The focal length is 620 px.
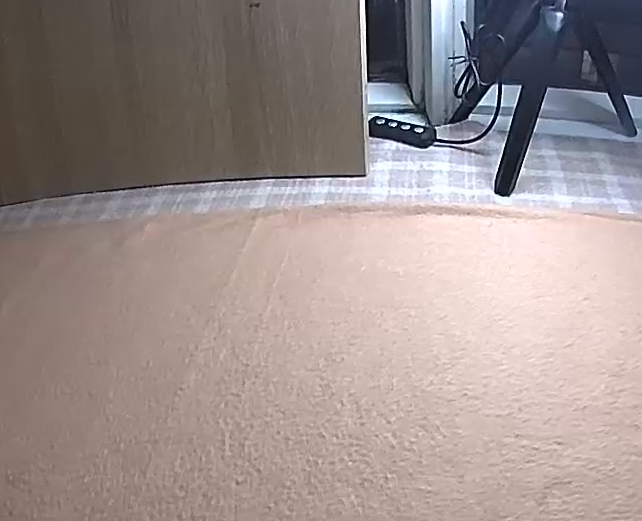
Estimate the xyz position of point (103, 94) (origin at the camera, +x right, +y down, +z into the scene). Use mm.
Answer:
(-198, -157, 524)

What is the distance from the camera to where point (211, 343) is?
1.234 ft

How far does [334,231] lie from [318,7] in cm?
18.0

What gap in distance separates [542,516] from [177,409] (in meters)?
0.21

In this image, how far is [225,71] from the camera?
49.7cm

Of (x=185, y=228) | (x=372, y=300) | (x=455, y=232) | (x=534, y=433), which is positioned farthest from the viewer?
(x=185, y=228)

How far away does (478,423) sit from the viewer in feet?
0.98

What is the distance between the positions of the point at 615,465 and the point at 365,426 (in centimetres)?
13.0

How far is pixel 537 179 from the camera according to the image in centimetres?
48.9

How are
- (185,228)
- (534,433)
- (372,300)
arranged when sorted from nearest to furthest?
1. (534,433)
2. (372,300)
3. (185,228)

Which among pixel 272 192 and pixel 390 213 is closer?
pixel 390 213

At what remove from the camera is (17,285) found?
0.47 m

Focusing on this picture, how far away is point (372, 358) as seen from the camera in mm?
346

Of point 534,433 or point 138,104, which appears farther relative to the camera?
point 138,104

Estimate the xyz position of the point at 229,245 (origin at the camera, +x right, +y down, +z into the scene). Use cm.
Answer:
(-6.8, -1.2, 45.8)

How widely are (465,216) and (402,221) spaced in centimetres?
4.7

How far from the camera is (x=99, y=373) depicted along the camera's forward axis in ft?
1.22

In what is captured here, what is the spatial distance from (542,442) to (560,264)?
0.15m

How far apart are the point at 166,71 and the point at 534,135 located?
33.6cm

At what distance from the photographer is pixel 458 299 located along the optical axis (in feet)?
1.24

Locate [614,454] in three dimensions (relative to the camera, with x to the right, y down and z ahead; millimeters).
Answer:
(146, 93, 271)

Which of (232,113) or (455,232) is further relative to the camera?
(232,113)

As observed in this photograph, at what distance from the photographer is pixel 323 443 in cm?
30.4
